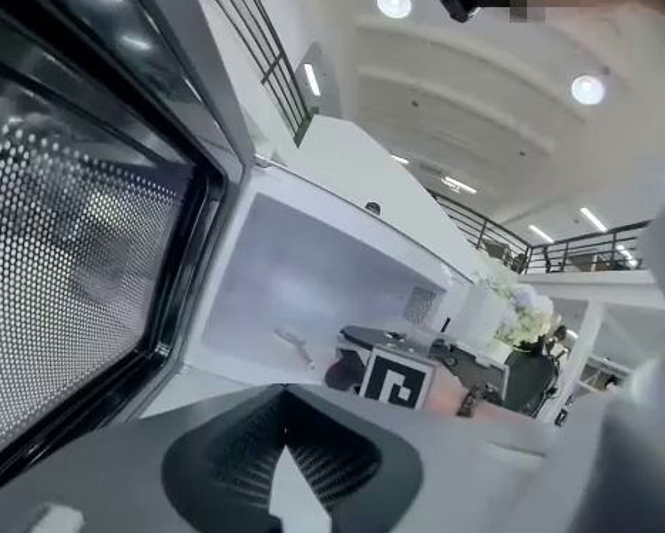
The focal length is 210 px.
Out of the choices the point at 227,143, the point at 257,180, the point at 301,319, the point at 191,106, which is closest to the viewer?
the point at 191,106

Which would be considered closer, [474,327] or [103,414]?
[103,414]

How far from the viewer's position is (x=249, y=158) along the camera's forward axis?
15.7cm

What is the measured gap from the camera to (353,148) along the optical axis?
3377 millimetres

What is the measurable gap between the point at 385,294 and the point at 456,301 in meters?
0.118

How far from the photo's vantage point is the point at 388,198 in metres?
3.316

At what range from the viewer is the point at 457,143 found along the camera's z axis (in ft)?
13.530

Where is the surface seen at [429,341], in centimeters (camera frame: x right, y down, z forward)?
(9.4, 6.9, 19.7)

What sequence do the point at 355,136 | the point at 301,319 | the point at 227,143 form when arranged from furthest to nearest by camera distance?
the point at 355,136
the point at 301,319
the point at 227,143

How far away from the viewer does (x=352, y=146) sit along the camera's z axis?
3.383 meters

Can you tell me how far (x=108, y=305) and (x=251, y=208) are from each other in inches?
5.82

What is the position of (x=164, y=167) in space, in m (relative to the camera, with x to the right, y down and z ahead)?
(-0.087, -0.056, 0.090)

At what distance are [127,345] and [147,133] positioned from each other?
149mm

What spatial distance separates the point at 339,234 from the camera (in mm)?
233

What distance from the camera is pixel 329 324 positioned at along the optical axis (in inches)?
10.78

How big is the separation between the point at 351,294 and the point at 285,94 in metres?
3.778

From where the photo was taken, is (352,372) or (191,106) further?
(352,372)

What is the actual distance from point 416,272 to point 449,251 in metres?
3.554

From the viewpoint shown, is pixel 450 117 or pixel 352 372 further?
pixel 450 117

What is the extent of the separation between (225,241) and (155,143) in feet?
0.410

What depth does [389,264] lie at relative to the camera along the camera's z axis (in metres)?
0.271

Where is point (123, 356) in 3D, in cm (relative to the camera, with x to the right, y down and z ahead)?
(-15.5, 6.7, 10.6)

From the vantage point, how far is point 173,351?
0.154 metres
